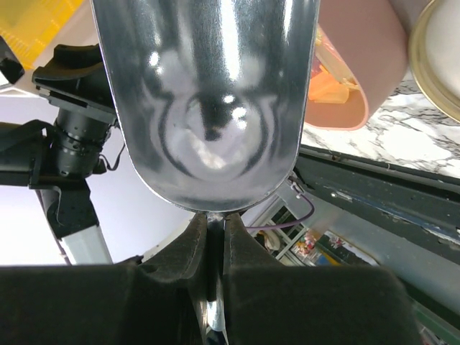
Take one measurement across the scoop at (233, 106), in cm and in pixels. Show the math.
True span ≈ 6.1 cm
Edge pixels: (116, 106), (305, 106)
Span in pixels = 305 - 116 = 189 px
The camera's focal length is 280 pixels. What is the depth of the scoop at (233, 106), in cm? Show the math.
Distance from the camera = focal length * true span / span in pixels = 280 * 6.1 / 189 = 9.0 cm
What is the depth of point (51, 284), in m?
0.033
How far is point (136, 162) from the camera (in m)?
0.102
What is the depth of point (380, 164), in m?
0.283
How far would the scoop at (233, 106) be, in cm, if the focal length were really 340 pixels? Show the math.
Distance from the camera = focal length * true span / span in pixels = 340 * 6.1 / 189 = 11.0 cm
